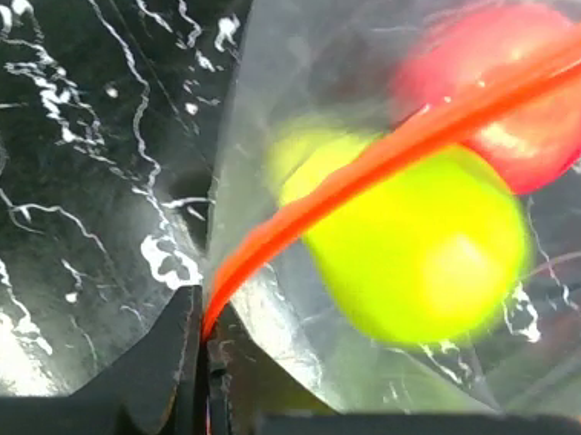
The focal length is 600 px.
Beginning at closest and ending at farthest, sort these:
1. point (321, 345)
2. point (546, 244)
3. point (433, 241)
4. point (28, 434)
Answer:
1. point (28, 434)
2. point (433, 241)
3. point (321, 345)
4. point (546, 244)

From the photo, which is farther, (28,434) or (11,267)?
(11,267)

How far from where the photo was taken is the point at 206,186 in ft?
1.212

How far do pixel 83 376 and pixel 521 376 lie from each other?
29.9 cm

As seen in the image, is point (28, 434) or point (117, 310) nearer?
point (28, 434)

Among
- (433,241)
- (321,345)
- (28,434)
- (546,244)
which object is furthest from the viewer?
(546,244)

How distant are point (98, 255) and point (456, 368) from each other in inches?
9.88

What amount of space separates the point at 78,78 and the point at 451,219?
239mm

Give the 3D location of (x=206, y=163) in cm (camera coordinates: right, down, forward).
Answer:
(-5.3, -3.4, 36.9)

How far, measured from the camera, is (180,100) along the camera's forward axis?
364 mm

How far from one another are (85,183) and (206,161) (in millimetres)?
75

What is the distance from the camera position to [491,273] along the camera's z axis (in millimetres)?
217

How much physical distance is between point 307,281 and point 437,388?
0.397 feet

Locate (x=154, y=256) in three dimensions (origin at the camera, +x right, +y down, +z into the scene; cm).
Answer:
(-8.4, 2.4, 36.1)

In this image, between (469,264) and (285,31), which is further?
(285,31)

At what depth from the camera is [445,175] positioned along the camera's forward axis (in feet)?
0.729

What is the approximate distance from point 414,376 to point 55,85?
29.7 centimetres

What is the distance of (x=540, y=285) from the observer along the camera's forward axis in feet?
1.440

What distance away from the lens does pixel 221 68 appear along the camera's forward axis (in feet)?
1.217

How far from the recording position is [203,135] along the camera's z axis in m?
0.368

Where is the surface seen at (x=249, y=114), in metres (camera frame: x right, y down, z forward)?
(-0.027, -0.066, 0.383)

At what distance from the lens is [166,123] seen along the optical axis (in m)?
0.362

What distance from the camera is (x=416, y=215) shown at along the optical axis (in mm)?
217
